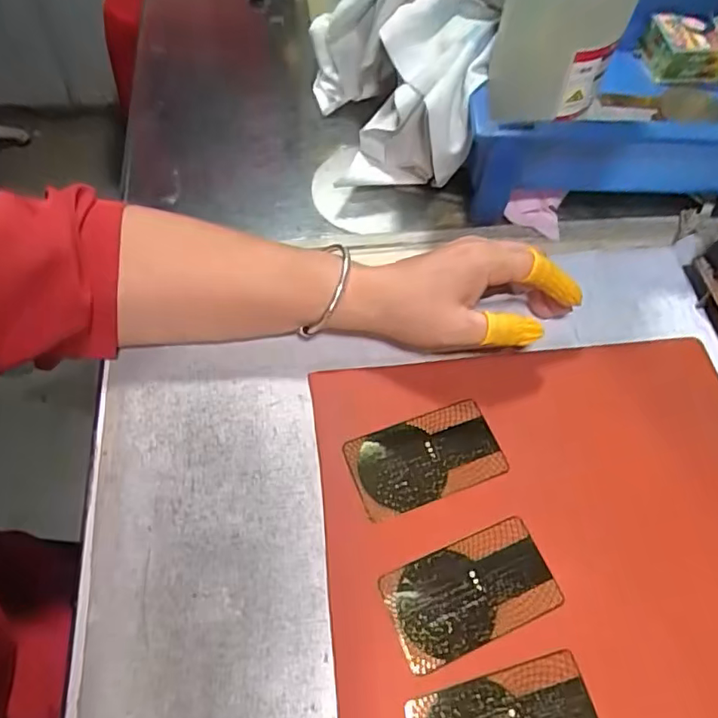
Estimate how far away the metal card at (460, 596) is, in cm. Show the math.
Opposite edges: (395, 630), (542, 556)
Physical size ≈ 8.4 cm
Apparent size = √((542 − 395)² + (630 − 556)²) = 165 px
Focal length ≈ 550 px
Distance = focal length × physical size ÷ apparent size = 550 × 8.4 ÷ 165 = 28.0 cm
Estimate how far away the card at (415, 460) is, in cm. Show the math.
Opposite edges: (354, 484), (493, 434)
Physical size ≈ 8.4 cm
Apparent size = √((493 − 354)² + (484 − 434)²) = 148 px
Distance = focal length × physical size ÷ apparent size = 550 × 8.4 ÷ 148 = 31.2 cm
